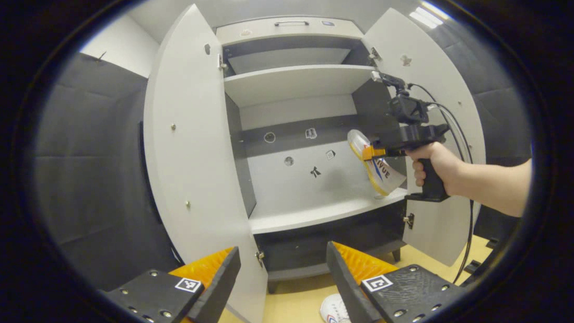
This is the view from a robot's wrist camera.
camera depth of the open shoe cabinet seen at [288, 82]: 48.2 centimeters
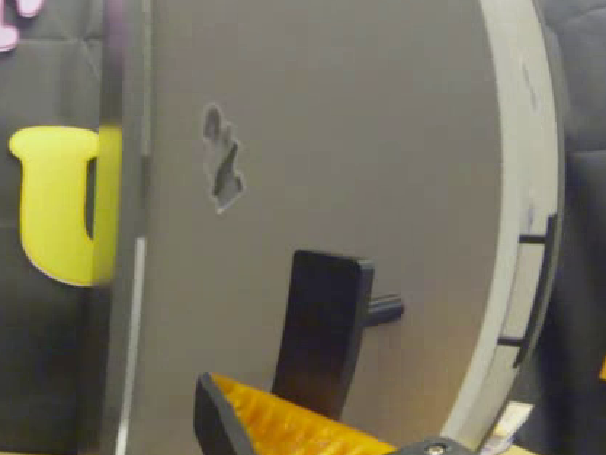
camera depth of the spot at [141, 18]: 30.3 centimeters
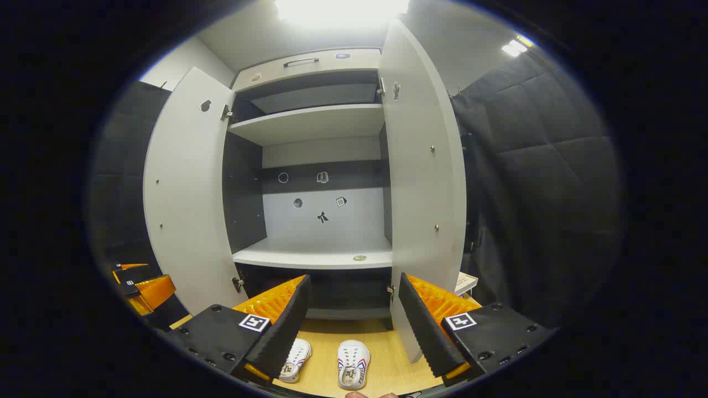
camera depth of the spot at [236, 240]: 44.9 centimeters
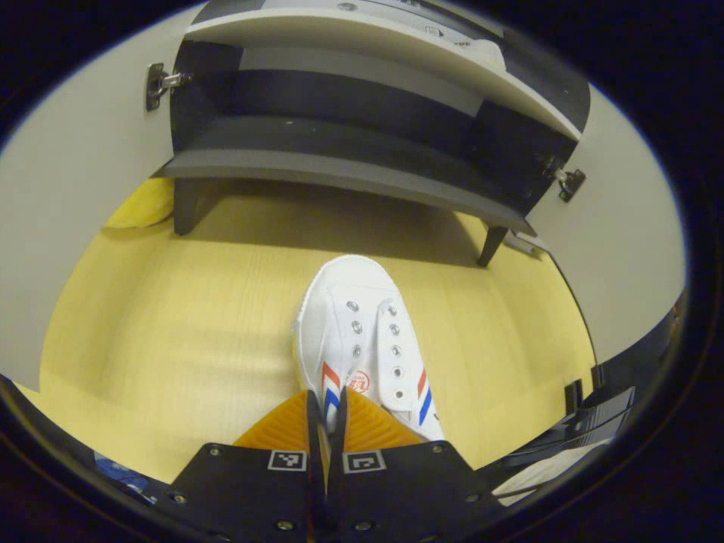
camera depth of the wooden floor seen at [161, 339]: 15.4 centimeters
